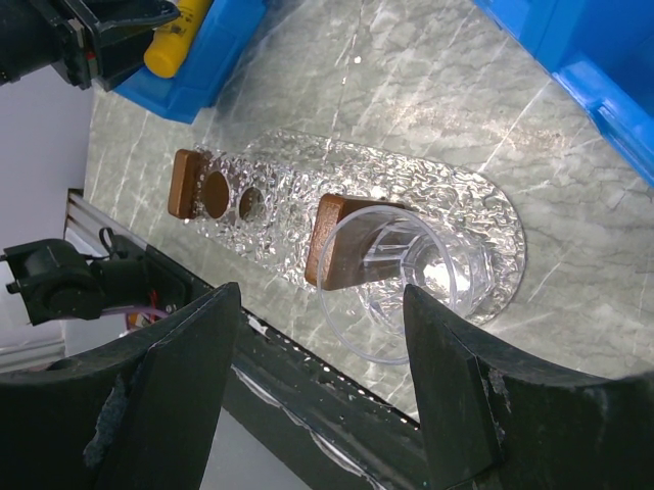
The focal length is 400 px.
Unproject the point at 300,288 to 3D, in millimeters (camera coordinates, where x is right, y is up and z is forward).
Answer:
(-31, -42, 374)

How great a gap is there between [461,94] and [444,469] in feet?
0.81

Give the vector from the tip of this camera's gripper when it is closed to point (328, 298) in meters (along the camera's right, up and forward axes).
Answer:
(0.000, -0.030, 0.203)

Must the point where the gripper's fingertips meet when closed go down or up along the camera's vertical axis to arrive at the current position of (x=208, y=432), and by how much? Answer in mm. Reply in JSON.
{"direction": "down", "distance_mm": 35}

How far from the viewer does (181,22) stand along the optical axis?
374mm

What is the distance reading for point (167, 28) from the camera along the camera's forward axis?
0.37m

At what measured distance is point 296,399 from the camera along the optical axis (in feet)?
1.24

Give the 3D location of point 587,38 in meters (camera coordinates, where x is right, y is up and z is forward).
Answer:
(0.114, 0.092, 0.179)

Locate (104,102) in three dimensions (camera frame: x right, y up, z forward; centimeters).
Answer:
(-35.4, 21.7, 61.4)

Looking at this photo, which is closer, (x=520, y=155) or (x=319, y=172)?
(x=520, y=155)

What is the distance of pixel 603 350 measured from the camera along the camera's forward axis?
22.9 cm

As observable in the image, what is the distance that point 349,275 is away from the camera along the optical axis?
0.26 metres

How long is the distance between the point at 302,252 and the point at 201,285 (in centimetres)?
17.8

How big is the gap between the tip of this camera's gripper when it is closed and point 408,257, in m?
0.15

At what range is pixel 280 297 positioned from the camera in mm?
391

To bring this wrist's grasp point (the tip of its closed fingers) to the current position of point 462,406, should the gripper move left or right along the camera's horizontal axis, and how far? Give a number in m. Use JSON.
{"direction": "right", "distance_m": 0.030}

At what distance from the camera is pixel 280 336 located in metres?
0.39

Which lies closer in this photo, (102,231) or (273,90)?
(273,90)

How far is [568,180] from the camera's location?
238 millimetres

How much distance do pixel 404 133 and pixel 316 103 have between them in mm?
95

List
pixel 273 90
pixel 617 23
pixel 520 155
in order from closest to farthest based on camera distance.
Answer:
pixel 617 23 → pixel 520 155 → pixel 273 90

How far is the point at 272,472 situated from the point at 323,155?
31.4 centimetres

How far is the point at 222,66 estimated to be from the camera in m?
0.40

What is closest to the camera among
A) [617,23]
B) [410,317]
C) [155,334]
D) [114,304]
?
[155,334]

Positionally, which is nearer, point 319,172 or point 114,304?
point 319,172

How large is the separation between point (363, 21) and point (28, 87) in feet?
1.86

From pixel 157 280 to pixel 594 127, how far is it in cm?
48.3
